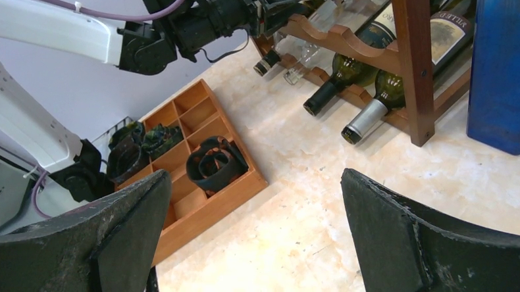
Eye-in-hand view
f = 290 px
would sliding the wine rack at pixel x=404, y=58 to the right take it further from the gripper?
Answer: Yes
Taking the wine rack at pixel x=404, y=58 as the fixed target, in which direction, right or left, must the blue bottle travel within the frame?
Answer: left
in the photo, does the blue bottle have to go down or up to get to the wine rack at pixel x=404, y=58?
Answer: up
